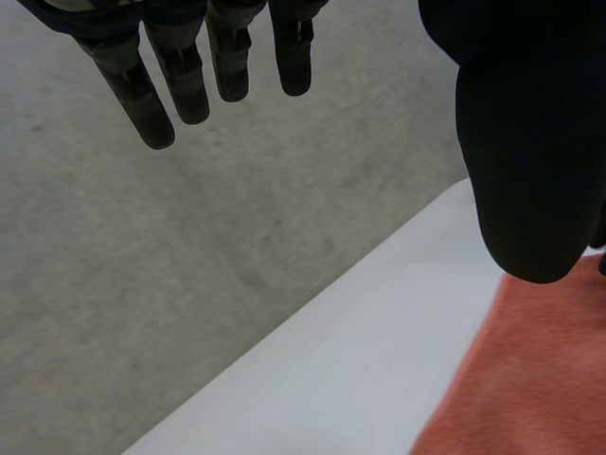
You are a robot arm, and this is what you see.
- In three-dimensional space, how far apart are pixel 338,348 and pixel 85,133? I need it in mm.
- Roughly 514 mm in a straight line.
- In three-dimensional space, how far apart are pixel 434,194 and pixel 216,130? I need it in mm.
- Roughly 568 mm in a straight line.
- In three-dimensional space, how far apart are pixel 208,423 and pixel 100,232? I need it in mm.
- Roughly 334 mm in a straight line.
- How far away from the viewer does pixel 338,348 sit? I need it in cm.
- It's 50.4 cm away.
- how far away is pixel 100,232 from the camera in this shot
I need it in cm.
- Pixel 100,232 sits about 58.7 cm away.
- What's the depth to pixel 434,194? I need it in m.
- Somewhere near 0.952 m.
